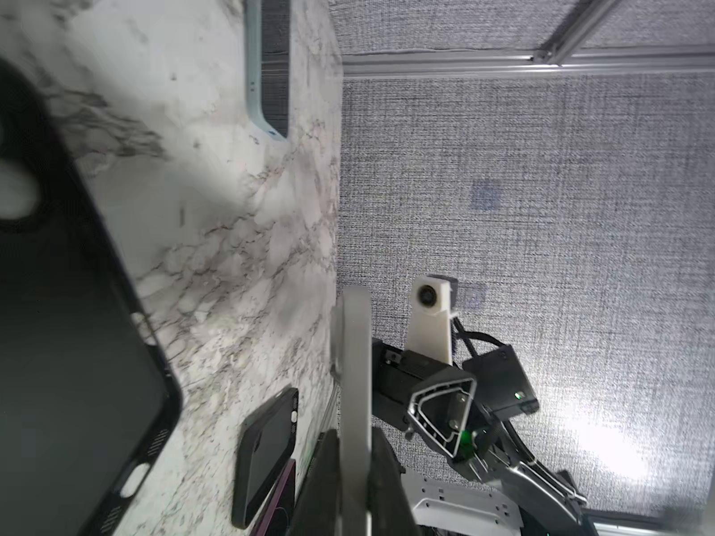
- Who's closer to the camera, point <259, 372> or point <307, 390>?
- Point <259, 372>.
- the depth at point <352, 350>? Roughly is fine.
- Approximately 3in.
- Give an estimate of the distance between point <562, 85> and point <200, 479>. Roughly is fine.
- Approximately 36in.
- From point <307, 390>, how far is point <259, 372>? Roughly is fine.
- Approximately 8in.
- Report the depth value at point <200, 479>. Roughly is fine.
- Approximately 7in.
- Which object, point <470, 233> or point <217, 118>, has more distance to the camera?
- Point <470, 233>.
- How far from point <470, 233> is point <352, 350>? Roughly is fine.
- Approximately 29in.
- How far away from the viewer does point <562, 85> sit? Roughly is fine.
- Approximately 27in.
